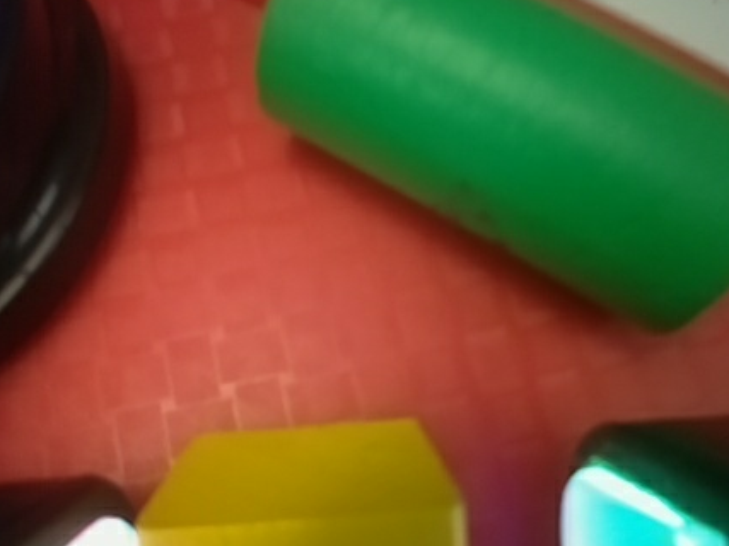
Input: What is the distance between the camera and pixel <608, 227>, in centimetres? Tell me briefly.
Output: Estimated at 6.2 cm.
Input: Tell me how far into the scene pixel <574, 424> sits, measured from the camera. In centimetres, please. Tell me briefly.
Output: It's roughly 7.8 cm from the lens.
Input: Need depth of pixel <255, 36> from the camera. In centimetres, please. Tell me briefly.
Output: I'd estimate 10.0 cm.
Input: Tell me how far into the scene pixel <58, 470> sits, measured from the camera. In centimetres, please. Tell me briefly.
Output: Somewhere near 7.3 cm.
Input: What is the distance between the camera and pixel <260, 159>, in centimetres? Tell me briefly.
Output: Pixel <260, 159> sits about 9.1 cm away.
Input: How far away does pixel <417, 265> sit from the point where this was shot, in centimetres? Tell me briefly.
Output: Pixel <417, 265> sits about 8.5 cm away.
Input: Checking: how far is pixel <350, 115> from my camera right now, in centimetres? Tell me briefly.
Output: It's roughly 6.9 cm from the lens.
